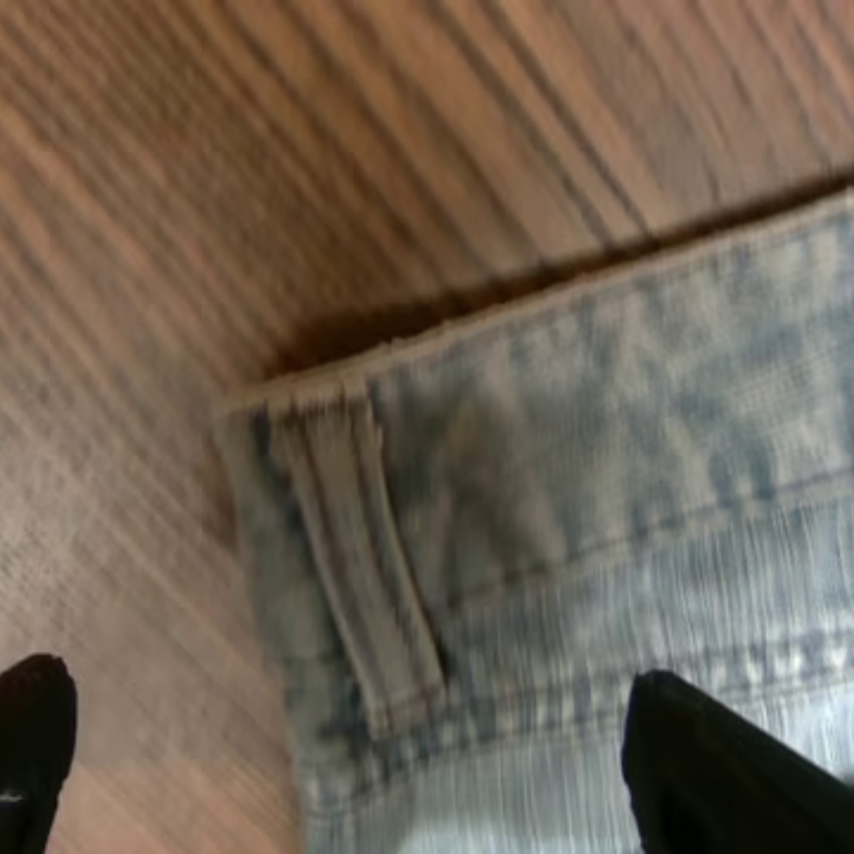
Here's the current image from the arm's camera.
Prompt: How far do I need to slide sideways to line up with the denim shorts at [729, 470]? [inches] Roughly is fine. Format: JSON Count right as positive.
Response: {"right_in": 2}

